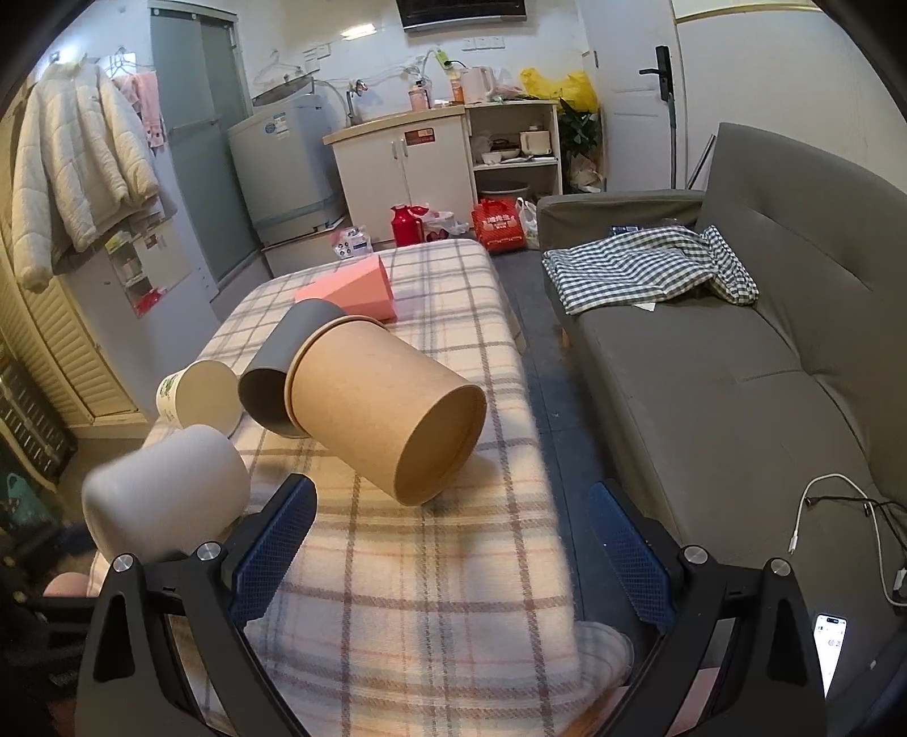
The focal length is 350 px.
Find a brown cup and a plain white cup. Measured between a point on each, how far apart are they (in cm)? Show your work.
Brown cup: at (395, 413), depth ≈ 15.4 cm
Plain white cup: at (168, 497), depth ≈ 13.1 cm
Difference in the image plane ≈ 13.3 cm
Depth difference = 15.4 − 13.1 = 2.3 cm
Distance = √(difference in the image plane² + depth difference²) = √(13.3² + 2.3²) = 13.5 cm
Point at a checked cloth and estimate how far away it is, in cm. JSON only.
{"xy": [432, 618], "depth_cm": 14.2}
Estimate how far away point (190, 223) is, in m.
1.172
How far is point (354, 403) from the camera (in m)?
0.163
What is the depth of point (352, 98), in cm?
155.5
